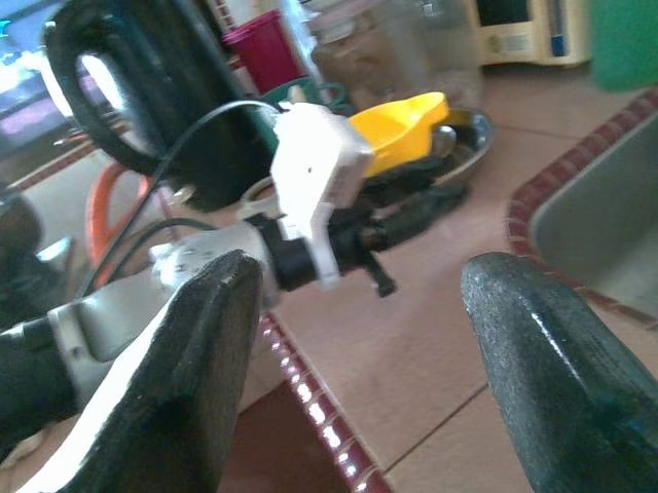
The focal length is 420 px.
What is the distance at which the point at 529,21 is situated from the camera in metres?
0.400

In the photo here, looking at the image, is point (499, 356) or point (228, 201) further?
point (228, 201)

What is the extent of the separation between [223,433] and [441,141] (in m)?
0.340

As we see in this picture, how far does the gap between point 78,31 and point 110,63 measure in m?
0.037

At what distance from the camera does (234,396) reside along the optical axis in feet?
0.255

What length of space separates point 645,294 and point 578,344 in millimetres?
393

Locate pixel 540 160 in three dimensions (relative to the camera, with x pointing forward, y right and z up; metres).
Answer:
(0.334, 0.173, 0.065)

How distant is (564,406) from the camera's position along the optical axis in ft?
0.204

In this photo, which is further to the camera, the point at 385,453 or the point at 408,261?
the point at 408,261

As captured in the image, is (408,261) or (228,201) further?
(228,201)

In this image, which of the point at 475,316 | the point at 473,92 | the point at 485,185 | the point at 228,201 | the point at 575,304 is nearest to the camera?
the point at 575,304

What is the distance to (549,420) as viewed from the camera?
67 mm

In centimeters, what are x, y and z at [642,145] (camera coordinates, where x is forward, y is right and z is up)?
(34.3, 26.3, 7.9)

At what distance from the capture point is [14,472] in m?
0.468

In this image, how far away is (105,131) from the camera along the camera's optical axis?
1.412 ft

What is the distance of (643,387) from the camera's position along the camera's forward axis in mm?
57

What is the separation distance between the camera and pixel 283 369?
0.275 metres

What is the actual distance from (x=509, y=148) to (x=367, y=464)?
0.948ft

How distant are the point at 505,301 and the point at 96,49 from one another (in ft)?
1.605

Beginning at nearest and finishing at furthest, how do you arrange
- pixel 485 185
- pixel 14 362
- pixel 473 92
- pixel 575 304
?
pixel 575 304
pixel 14 362
pixel 485 185
pixel 473 92

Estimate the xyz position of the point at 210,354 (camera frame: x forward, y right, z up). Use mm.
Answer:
(65, -19, -18)

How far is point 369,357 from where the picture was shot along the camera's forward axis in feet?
0.819

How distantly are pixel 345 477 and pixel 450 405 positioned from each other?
0.063m
